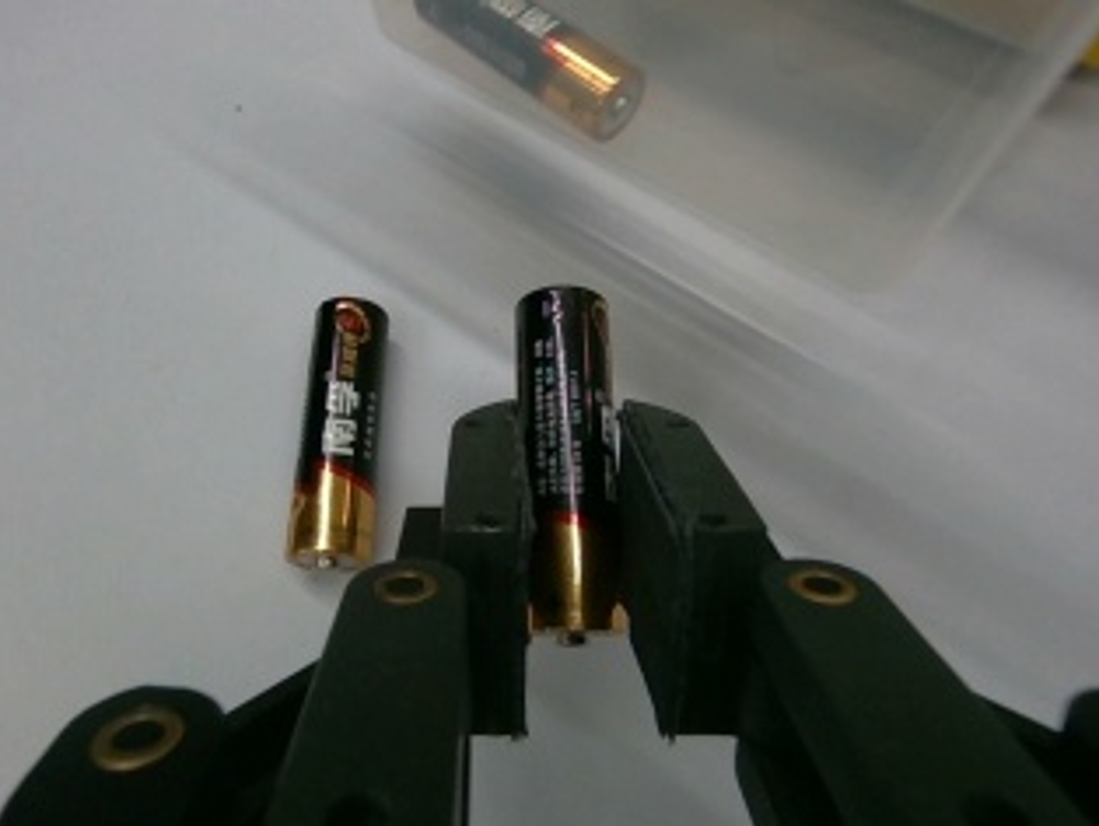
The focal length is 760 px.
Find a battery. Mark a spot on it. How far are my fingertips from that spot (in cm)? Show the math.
Where the fingertips would meet: at (566, 463), depth ≈ 11.2 cm
Battery: at (330, 533), depth ≈ 12.5 cm
Forward = object depth - fingertip depth = 12.5 - 11.2 = 1.3 cm
Right of the fingertips ≈ -3.8 cm
Down from the fingertips ≈ 1.2 cm
Distance = sqrt(forward^2 + right^2 + down^2) = sqrt(1.3^2 + (-3.8)^2 + 1.2^2) = 4.2 cm
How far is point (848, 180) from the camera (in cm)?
16.2
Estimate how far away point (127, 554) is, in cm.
13.6
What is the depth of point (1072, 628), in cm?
12.1
